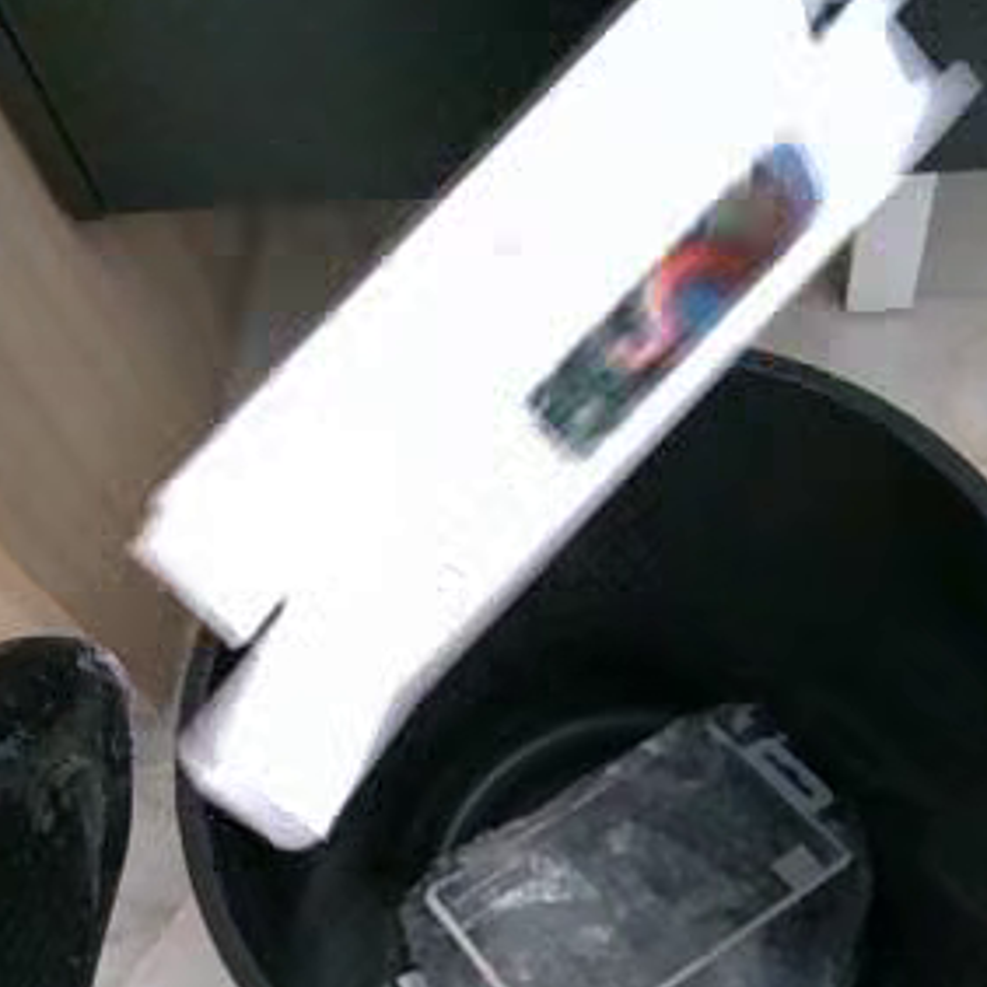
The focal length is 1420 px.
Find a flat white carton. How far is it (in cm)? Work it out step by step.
Position in the image: (544, 372)
Opposite edges: (393, 248), (634, 461)
Apparent size = √((634 − 393)² + (461 − 248)²) = 322 px
Physical size ≈ 9.8 cm
Distance = focal length × physical size ÷ apparent size = 1420 × 9.8 ÷ 322 = 43.2 cm
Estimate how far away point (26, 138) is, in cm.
61.0
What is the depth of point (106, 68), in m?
0.57
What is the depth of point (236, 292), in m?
0.86
